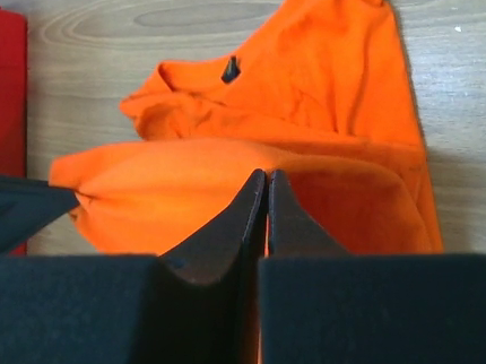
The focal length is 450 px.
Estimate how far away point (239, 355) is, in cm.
6.5
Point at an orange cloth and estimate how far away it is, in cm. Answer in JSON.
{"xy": [317, 107], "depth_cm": 27.0}
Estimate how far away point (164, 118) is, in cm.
34.4
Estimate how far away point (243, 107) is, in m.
0.301
